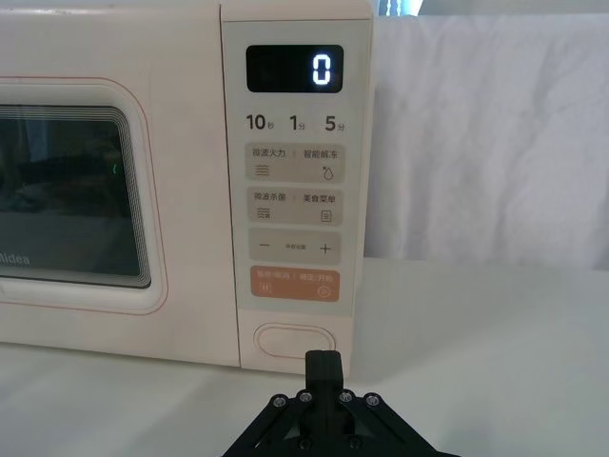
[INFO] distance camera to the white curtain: 51.3 centimetres
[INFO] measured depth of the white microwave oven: 23.5 centimetres
